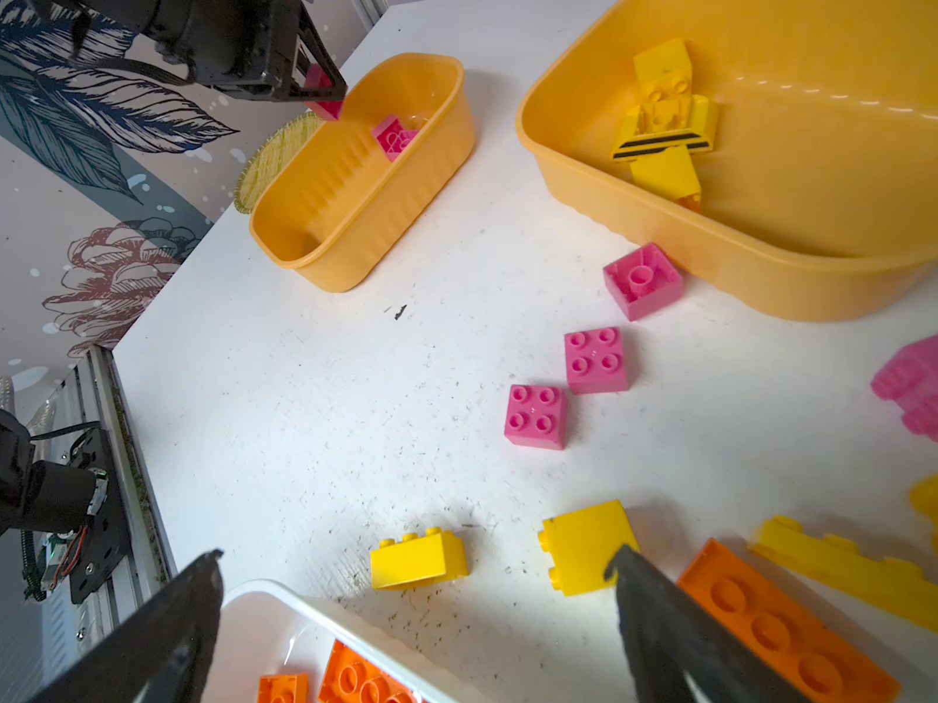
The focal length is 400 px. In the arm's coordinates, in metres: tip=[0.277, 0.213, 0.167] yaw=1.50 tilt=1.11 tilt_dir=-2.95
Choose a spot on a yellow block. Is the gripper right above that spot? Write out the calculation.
Yellow block: pixel (411, 563)
Where the gripper would land: (551, 597)
Gap right in the picture ≈ -0.067 m
Gap up in the picture ≈ 0.016 m
Picture right, in the arm's axes = (cos(yaw), sin(yaw)) = (cos(1.50), sin(1.50)) = (0.071, 0.997)
Picture up, in the arm's axes = (-sin(yaw), cos(yaw)) = (-0.997, 0.071)
Move = gap right * picture right + gap up * picture up = -0.067 * (0.071, 0.997) + 0.016 * (-0.997, 0.071) = (-0.021, -0.066) m
Target = tip + move = (0.277, 0.213) + (-0.021, -0.066) = (0.256, 0.147) m
Distance to move = sqrt((-0.021)^2 + (-0.066)^2) = 0.069 m
Lined up (within 0.02 m)? 0.069 >= 0.02, so no
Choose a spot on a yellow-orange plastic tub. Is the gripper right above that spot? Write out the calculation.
Yellow-orange plastic tub: pixel (368, 201)
Where the gripper would land: (551, 597)
Gap right in the picture ≈ -0.089 m
Gap up in the picture ≈ 0.272 m
Picture right, in the arm's axes = (cos(yaw), sin(yaw)) = (cos(1.50), sin(1.50)) = (0.071, 0.997)
Picture up, in the arm's axes = (-sin(yaw), cos(yaw)) = (-0.997, 0.071)
Move = gap right * picture right + gap up * picture up = -0.089 * (0.071, 0.997) + 0.272 * (-0.997, 0.071) = (-0.278, -0.069) m
Target = tip + move = (0.277, 0.213) + (-0.278, -0.069) = (-0.001, 0.144) m
Distance to move = sqrt((-0.278)^2 + (-0.069)^2) = 0.286 m
Lined up (within 0.02 m)? 0.286 >= 0.02, so no
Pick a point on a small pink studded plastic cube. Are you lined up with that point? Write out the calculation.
Small pink studded plastic cube: pixel (536, 404)
Where the gripper would land: (551, 597)
Gap right in the picture ≈ 0.012 m, ignoring height (the point only appears left of the landing spot because of the viewpoint)
Gap up in the picture ≈ 0.093 m
Picture right, in the arm's axes = (cos(yaw), sin(yaw)) = (cos(1.50), sin(1.50)) = (0.071, 0.997)
Picture up, in the arm's axes = (-sin(yaw), cos(yaw)) = (-0.997, 0.071)
Move = gap right * picture right + gap up * picture up = 0.012 * (0.071, 0.997) + 0.093 * (-0.997, 0.071) = (-0.092, 0.019) m
Target = tip + move = (0.277, 0.213) + (-0.092, 0.019) = (0.185, 0.232) m
Distance to move = sqrt((-0.092)^2 + 0.019^2) = 0.094 m
Lined up (within 0.02 m)? 0.094 >= 0.02, so no
